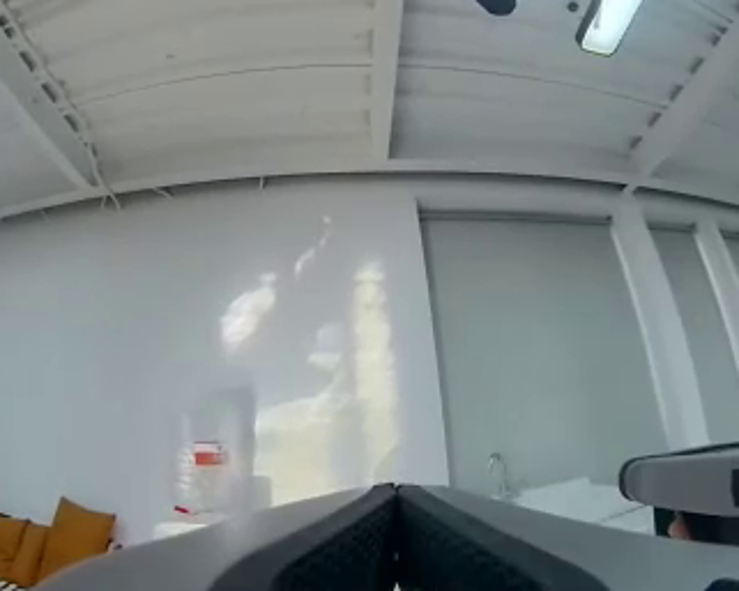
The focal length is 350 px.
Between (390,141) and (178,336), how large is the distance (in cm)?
168.7

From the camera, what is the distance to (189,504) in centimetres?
121.4

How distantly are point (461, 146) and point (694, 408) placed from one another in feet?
7.580

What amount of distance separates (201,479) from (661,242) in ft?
11.558

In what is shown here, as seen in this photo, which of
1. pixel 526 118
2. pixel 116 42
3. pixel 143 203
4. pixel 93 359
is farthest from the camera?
pixel 143 203

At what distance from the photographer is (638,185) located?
2165 millimetres

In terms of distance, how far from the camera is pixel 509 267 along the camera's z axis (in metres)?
2.147

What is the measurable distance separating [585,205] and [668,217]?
915 mm

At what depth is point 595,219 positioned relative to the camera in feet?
7.738

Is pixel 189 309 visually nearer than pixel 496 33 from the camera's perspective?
No

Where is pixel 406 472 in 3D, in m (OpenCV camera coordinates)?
(0.171, 0.849, 1.528)

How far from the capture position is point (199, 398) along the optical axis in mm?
1636

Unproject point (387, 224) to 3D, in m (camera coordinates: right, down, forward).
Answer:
(0.109, -0.435, 2.087)

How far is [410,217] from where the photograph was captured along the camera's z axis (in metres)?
2.114

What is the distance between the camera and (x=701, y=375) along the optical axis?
6.198 ft

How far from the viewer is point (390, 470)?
1.532 meters

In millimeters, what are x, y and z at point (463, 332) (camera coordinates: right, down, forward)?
(545, 210, 1947)

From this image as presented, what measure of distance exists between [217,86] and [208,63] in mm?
145

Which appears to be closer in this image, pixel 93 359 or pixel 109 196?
pixel 93 359

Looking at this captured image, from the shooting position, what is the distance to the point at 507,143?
2125 mm

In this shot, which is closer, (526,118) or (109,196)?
(526,118)

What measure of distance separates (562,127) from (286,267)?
1960 millimetres

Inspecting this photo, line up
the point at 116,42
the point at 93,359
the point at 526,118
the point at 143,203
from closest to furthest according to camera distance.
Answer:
the point at 116,42 → the point at 93,359 → the point at 526,118 → the point at 143,203
